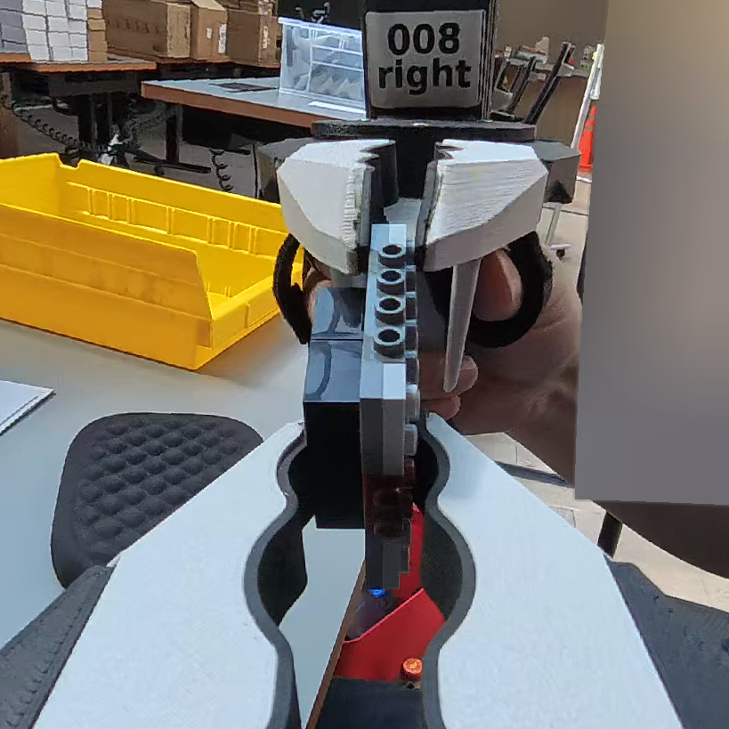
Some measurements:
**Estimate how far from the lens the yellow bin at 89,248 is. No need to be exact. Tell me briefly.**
The depth is 59 cm.

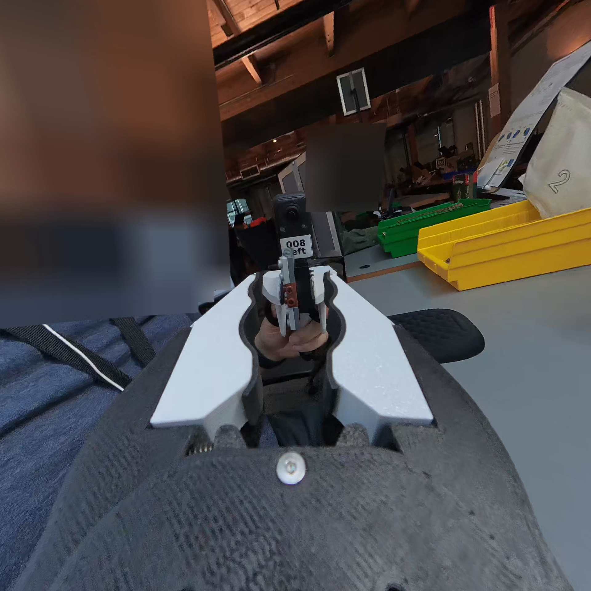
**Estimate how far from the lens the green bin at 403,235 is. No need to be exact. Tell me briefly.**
The depth is 76 cm.

